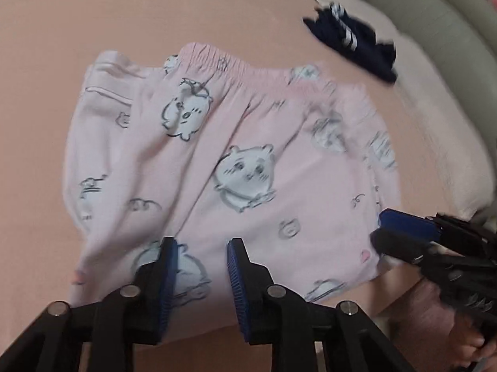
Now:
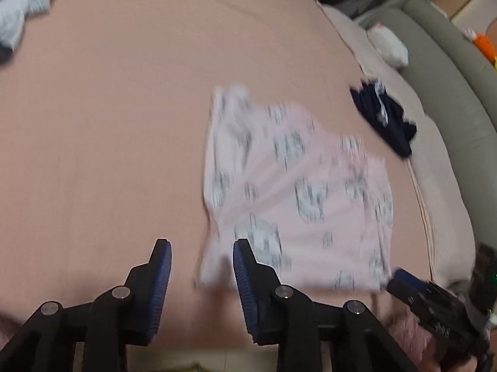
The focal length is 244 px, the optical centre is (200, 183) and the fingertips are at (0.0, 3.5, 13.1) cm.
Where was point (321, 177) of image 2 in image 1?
[258, 135]
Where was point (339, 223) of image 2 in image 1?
[306, 192]
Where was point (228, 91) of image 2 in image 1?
[96, 61]
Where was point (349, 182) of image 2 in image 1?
[315, 126]
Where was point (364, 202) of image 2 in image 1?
[345, 148]
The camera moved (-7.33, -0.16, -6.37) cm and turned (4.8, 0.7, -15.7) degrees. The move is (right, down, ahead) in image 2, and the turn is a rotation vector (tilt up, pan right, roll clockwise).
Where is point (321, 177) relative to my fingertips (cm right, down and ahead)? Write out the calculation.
In image 1: (258, 135)
Lens distortion: too large to triangulate
Depth ~ 21.3 cm
Right of the camera ~ 11.6 cm
Down from the camera ~ -0.6 cm
Offset = (right, down, depth) - fingertips = (11.6, -0.6, 21.3) - (0.0, 3.5, 13.1) = (11.6, -4.1, 8.2) cm
Between the fingers? no
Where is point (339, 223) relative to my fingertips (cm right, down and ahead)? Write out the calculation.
In image 1: (306, 192)
Lens distortion: too large to triangulate
Depth ~ 19.9 cm
Right of the camera ~ 13.0 cm
Down from the camera ~ 3.7 cm
Offset = (right, down, depth) - fingertips = (13.0, 3.7, 19.9) - (0.0, 3.5, 13.1) = (13.0, 0.2, 6.8) cm
Between the fingers? no
